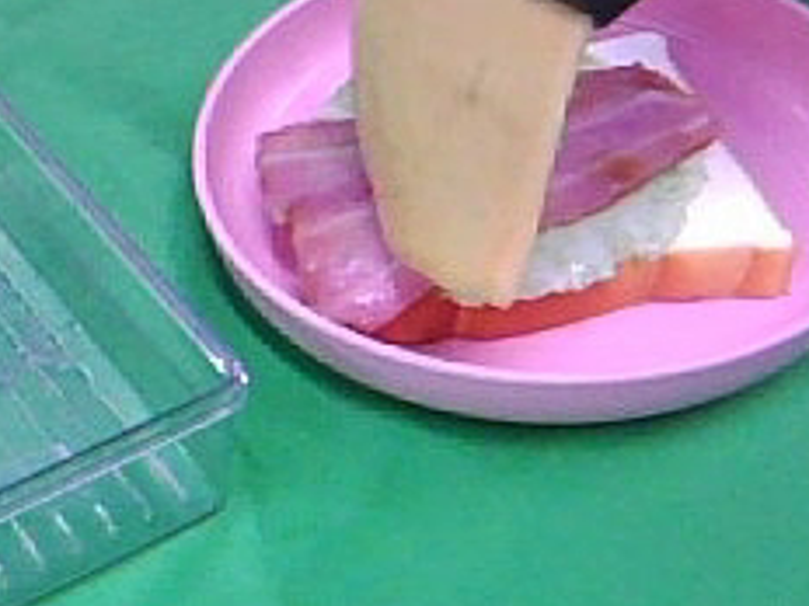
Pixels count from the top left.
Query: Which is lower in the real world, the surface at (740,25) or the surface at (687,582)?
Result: the surface at (687,582)
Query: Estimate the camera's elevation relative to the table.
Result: approximately 35.5 cm
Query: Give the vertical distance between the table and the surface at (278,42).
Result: approximately 2.9 cm
